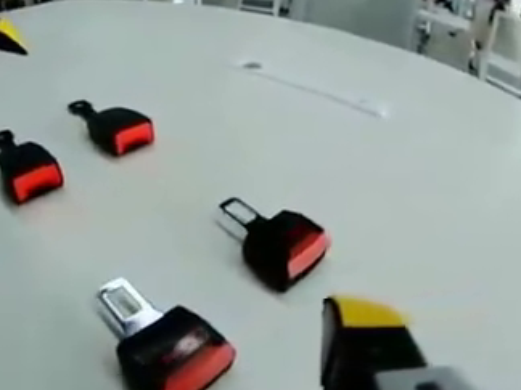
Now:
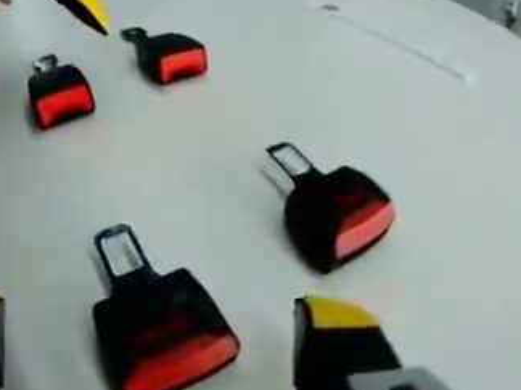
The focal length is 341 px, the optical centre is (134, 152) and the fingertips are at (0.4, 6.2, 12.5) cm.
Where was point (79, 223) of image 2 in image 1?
[75, 283]
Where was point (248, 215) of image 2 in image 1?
[212, 259]
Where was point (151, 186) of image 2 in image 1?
[129, 246]
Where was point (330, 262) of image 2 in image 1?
[285, 283]
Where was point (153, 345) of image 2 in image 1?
[172, 363]
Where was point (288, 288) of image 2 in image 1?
[257, 307]
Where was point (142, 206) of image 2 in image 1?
[126, 262]
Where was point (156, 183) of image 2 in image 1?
[132, 242]
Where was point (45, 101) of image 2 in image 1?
[20, 180]
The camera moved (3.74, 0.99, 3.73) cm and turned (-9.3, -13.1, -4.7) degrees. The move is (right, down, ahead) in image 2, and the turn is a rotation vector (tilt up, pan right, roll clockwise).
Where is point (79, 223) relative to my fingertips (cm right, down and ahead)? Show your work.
In image 1: (75, 283)
Lens distortion: small
Corrected for the turn = (75, 283) rotated by (9.3, 13.1, 4.7) degrees = (147, 219)
Parallax in x = 147 - 79 = 68 px
Pixels from centre = 147 - 134 = 13 px
Depth = (focal length × move right - pixels from centre × move ahead) / parallax = (341 × 3.74 - 13 × 3.73) / 68 = (1275.34 - 48.49) / 68 = 1226.85 / 68 = 18.0 cm
Right of the camera ≈ -3.0 cm
Down from the camera ≈ 3.9 cm
From the fingertips = (right, down, depth) - fingertips = (-3.0, 3.9, 18.0) - (0.4, 6.2, 12.5) = (-3.4, -2.3, 5.5) cm
If I closed now, would that point be between the fingertips? no
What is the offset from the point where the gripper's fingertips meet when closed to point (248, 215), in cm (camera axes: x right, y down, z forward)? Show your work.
In image 1: (212, 259)
Lens distortion: small
Corrected for the turn = (212, 259) rotated by (9.3, 13.1, 4.7) degrees = (288, 216)
Parallax in x = 288 - 248 = 40 px
Pixels from centre = 288 - 134 = 154 px
Depth = (focal length × move right - pixels from centre × move ahead) / parallax = (341 × 3.74 - 154 × 3.73) / 40 = (1275.34 - 574.42) / 40 = 700.92 / 40 = 17.5 cm
Right of the camera ≈ 6.2 cm
Down from the camera ≈ 3.5 cm
From the fingertips = (right, down, depth) - fingertips = (6.2, 3.5, 17.5) - (0.4, 6.2, 12.5) = (5.8, -2.7, 5.0) cm
If I closed now, would that point be between the fingertips? no
